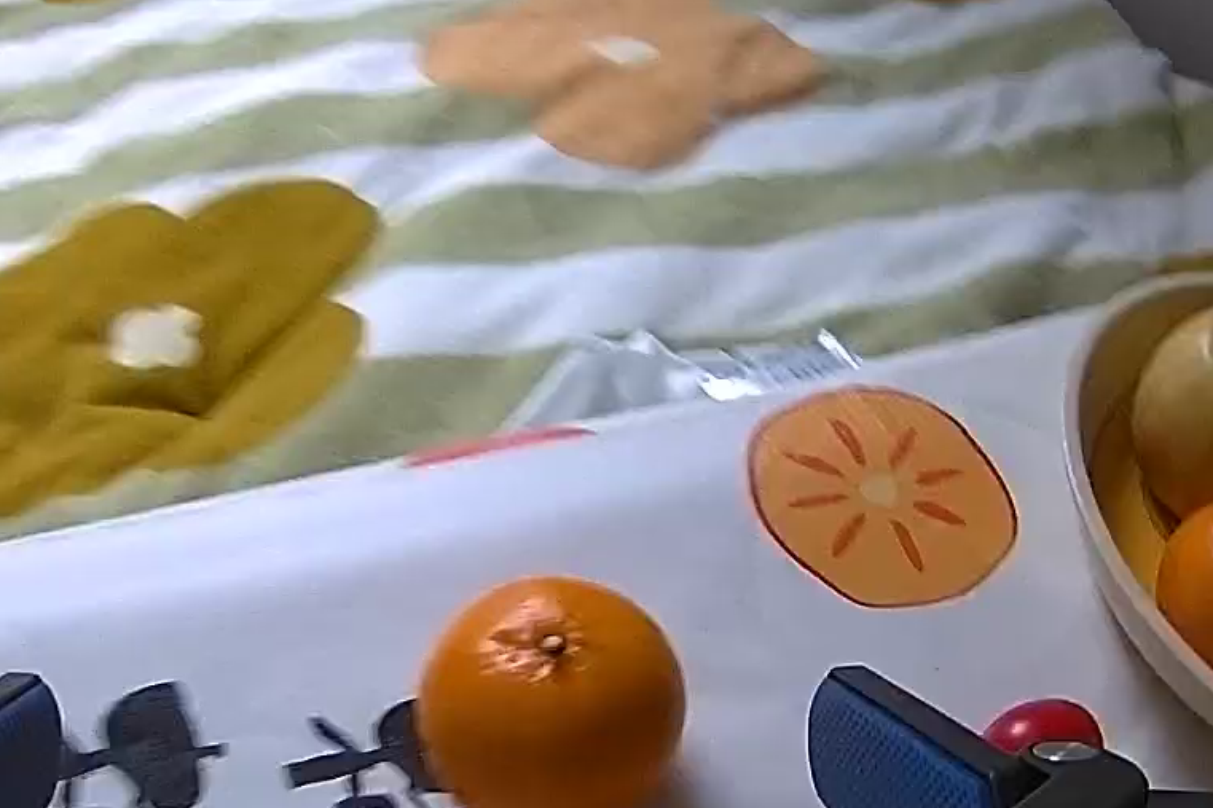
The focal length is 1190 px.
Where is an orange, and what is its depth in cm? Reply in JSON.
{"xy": [547, 692], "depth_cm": 24.8}
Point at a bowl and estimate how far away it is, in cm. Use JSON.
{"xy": [1113, 340], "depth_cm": 33.6}
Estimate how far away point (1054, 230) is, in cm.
68.9
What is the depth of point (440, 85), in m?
0.818
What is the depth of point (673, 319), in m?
0.657
